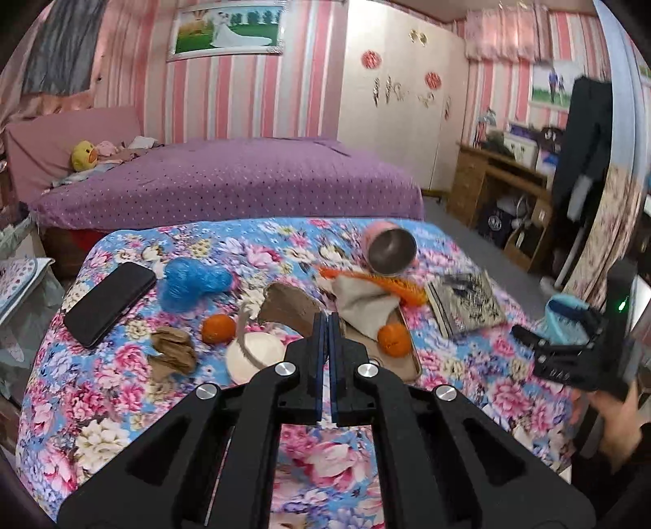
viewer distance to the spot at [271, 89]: 2.3 m.
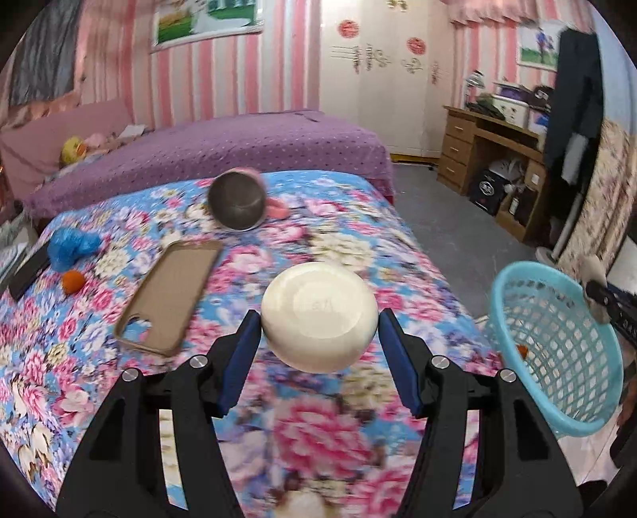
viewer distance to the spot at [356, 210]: 0.3 m.
